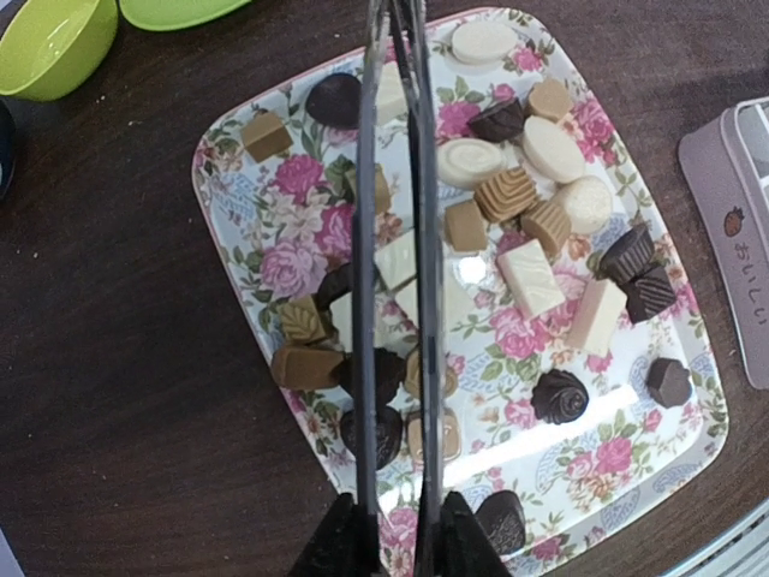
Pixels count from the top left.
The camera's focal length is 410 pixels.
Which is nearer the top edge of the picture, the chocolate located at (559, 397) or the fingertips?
The chocolate located at (559, 397).
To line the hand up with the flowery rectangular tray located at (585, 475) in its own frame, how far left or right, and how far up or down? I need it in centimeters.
Right: 10.3 centimeters, then down: 8.0 centimeters.
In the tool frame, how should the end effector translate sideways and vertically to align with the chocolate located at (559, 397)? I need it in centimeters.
Right: 7.5 centimeters, then down: 2.8 centimeters.
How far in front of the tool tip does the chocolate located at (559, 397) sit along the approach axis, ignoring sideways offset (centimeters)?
8.0 centimeters.
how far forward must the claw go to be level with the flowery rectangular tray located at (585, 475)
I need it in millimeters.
73 millimeters.
